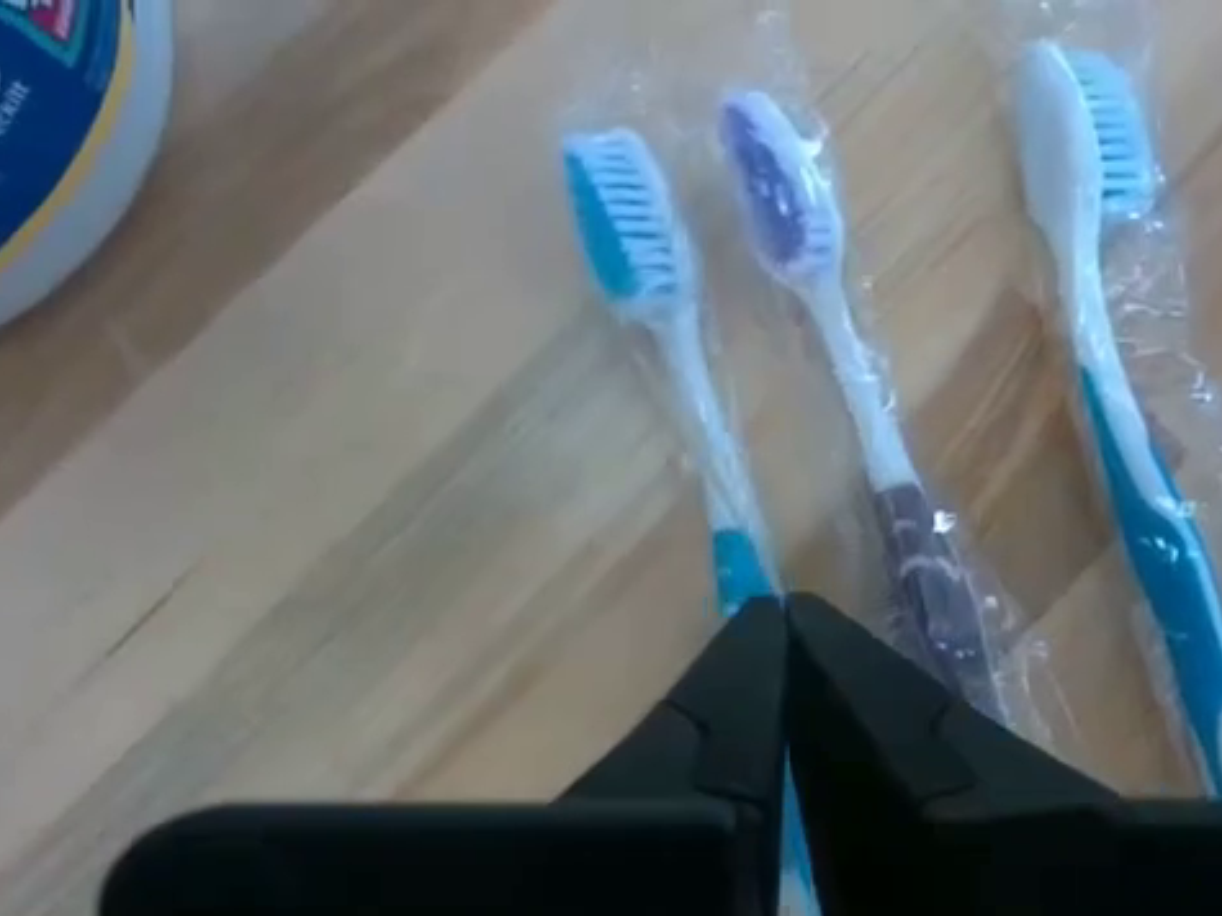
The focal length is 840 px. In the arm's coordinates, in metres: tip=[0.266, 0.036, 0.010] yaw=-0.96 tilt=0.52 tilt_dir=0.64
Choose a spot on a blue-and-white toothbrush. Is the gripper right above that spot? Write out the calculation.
Blue-and-white toothbrush: at (636, 240)
Going straight down, the gripper lands at: (780, 615)
Error right in the image ≈ -0.021 m
Error up in the image ≈ 0.054 m
Image right, in the arm's axes = (cos(yaw), sin(yaw)) = (cos(-0.96), sin(-0.96)) = (0.574, -0.819)
Image up, in the arm's axes = (-sin(yaw), cos(yaw)) = (0.819, 0.574)
Move = error right × image right + error up × image up = -0.021 × (0.574, -0.819) + 0.054 × (0.819, 0.574) = (0.032, 0.048) m
Target = tip + move = (0.266, 0.036) + (0.032, 0.048) = (0.298, 0.084) m
Distance to move = √(0.032² + 0.048²) = 0.058 m
Lined up (within 0.02 m)? 0.058 ≥ 0.02, so no
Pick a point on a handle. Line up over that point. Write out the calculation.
Handle: at (945, 600)
Going straight down, the gripper lands at: (780, 615)
Error right in the image ≈ 0.026 m
Error up in the image ≈ 0.002 m
Image right, in the arm's axes = (cos(yaw), sin(yaw)) = (cos(-0.96), sin(-0.96)) = (0.574, -0.819)
Image up, in the arm's axes = (-sin(yaw), cos(yaw)) = (0.819, 0.574)
Move = error right × image right + error up × image up = 0.026 × (0.574, -0.819) + 0.002 × (0.819, 0.574) = (0.017, -0.020) m
Target = tip + move = (0.266, 0.036) + (0.017, -0.020) = (0.283, 0.016) m
Distance to move = √(0.017² + (-0.020)²) = 0.026 m
Lined up to begin with (within 0.02 m)? 0.026 ≥ 0.02, so no
